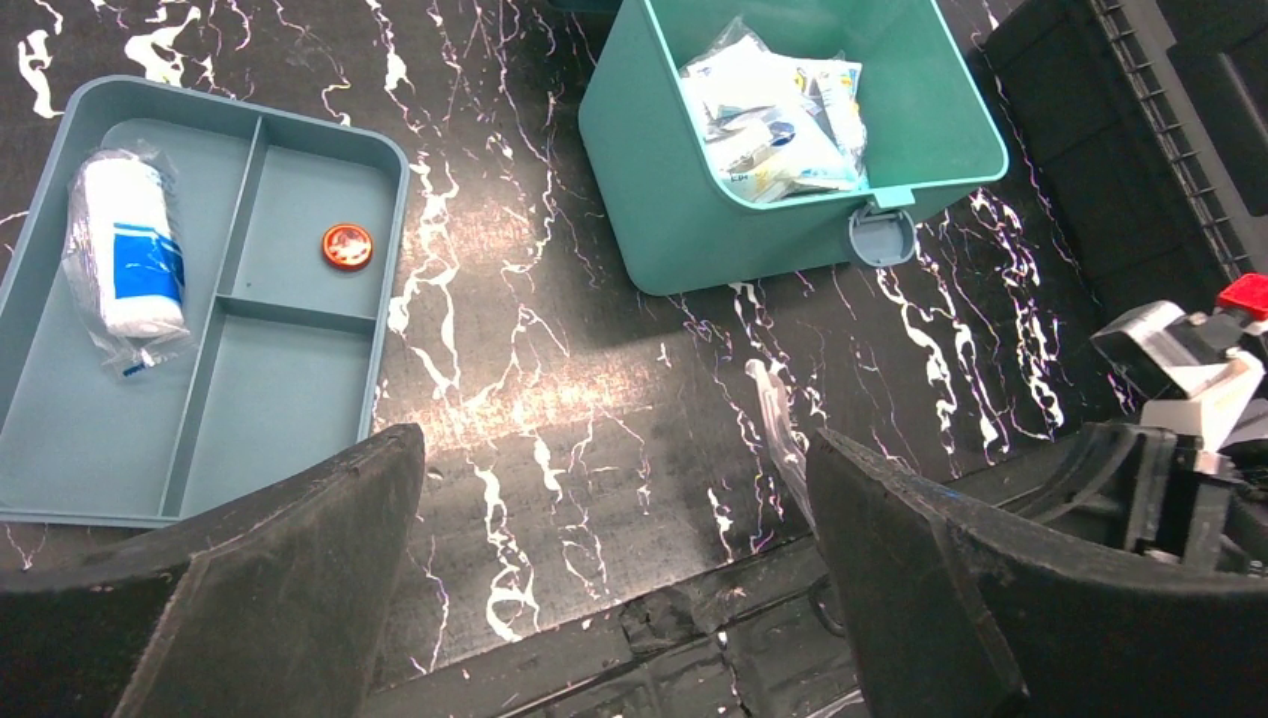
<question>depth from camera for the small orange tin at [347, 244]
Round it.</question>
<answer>approx. 35cm</answer>
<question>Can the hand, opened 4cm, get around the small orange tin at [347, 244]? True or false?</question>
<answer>true</answer>
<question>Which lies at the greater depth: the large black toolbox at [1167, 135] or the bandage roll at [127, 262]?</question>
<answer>the large black toolbox</answer>
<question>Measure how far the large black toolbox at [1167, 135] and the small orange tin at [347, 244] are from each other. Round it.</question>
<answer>approx. 60cm</answer>
